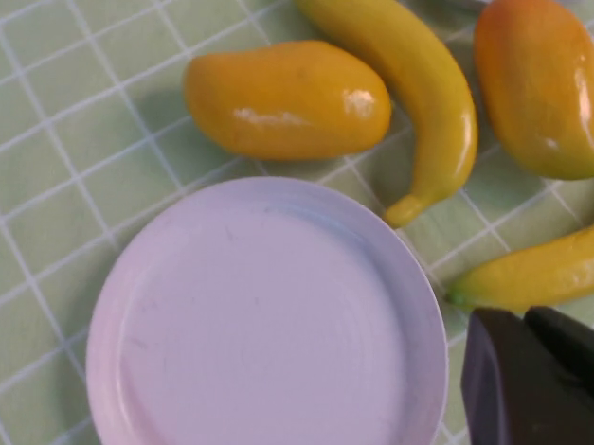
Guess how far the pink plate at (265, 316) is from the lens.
321 mm
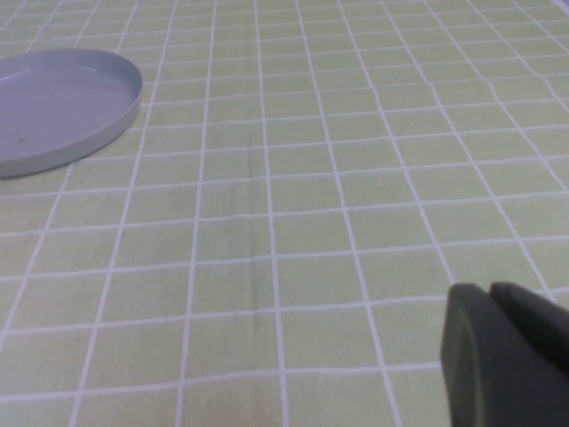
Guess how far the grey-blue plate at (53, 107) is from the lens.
486 mm
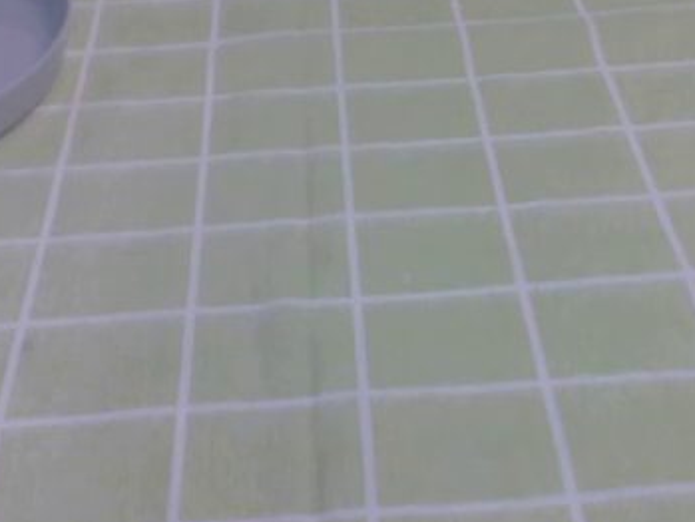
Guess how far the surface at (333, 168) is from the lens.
423 mm
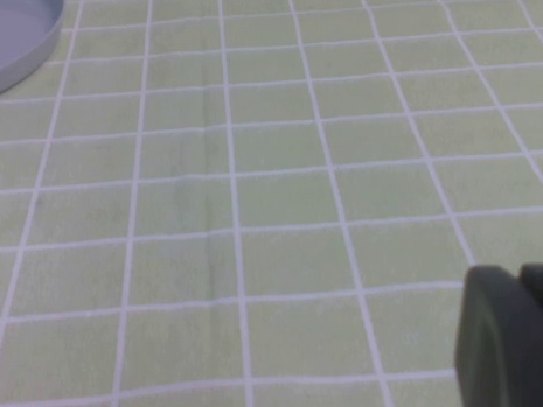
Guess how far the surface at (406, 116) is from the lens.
402 mm
